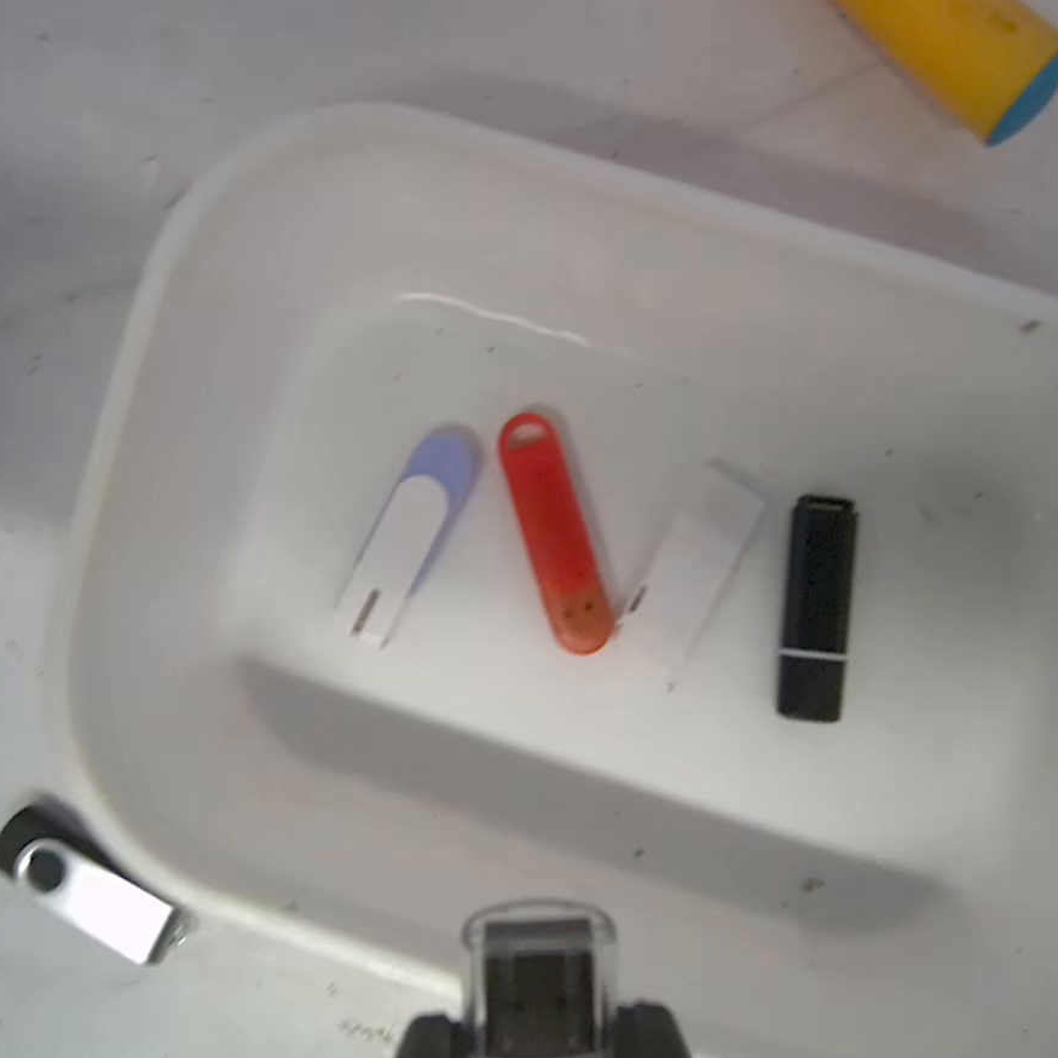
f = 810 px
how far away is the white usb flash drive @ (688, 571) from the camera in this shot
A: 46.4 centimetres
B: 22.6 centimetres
B
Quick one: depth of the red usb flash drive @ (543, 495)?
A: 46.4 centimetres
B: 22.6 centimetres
B
